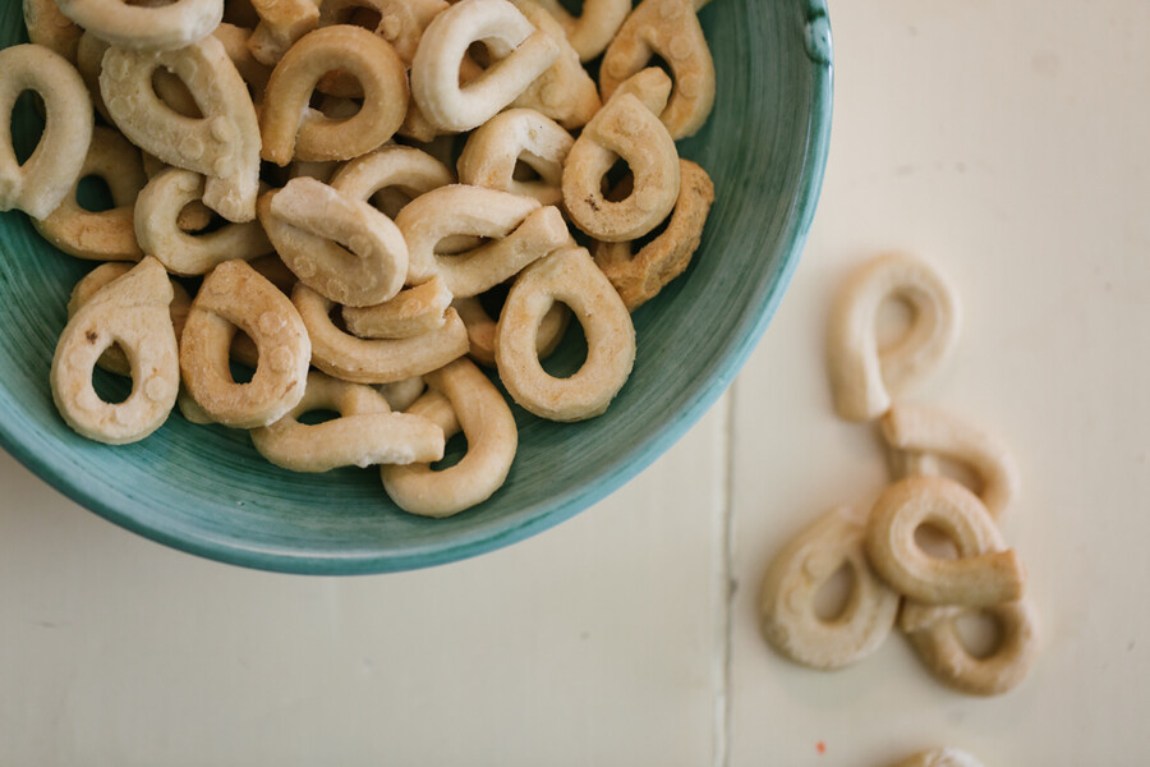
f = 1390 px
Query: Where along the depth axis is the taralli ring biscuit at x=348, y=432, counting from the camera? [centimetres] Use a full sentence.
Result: The camera depth at the taralli ring biscuit at x=348, y=432 is 29.1 cm.
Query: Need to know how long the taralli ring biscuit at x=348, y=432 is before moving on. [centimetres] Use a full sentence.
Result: In real life, the taralli ring biscuit at x=348, y=432 is about 4.0 cm long.
